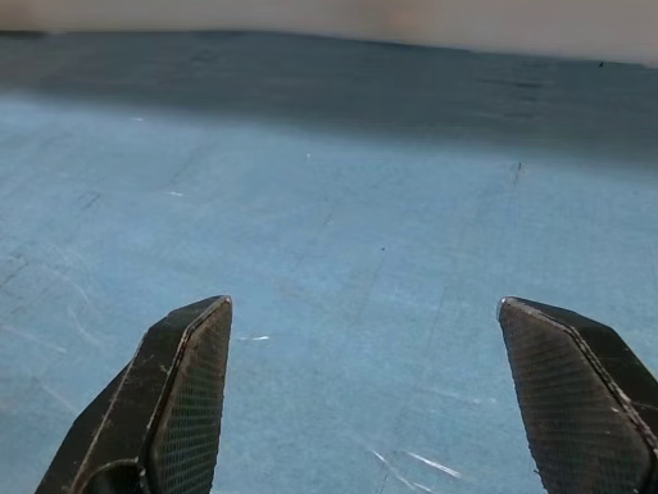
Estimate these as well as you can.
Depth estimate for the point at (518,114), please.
14.8 inches
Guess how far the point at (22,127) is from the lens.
16.4 inches
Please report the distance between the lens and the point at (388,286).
9.7 inches
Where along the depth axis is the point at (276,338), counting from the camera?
8.8 inches
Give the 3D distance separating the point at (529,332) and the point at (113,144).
14.2 inches
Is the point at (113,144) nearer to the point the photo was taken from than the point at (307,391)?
no
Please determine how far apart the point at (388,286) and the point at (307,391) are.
2.7 inches
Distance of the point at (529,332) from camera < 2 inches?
no
